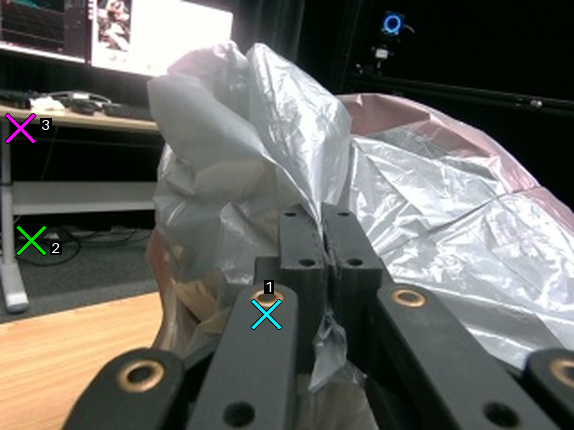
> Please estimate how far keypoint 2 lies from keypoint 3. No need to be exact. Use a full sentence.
A string stretched from keypoint 2 to keypoint 3 would measure 0.57m.
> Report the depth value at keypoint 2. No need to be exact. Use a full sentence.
From the viewpoint of this photo, keypoint 2 is 1.86m away.
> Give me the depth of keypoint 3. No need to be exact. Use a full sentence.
The distance from the camera to keypoint 3 comes out to 1.62m.
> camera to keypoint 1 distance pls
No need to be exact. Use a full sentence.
Keypoint 1 sits 0.07m from the camera.
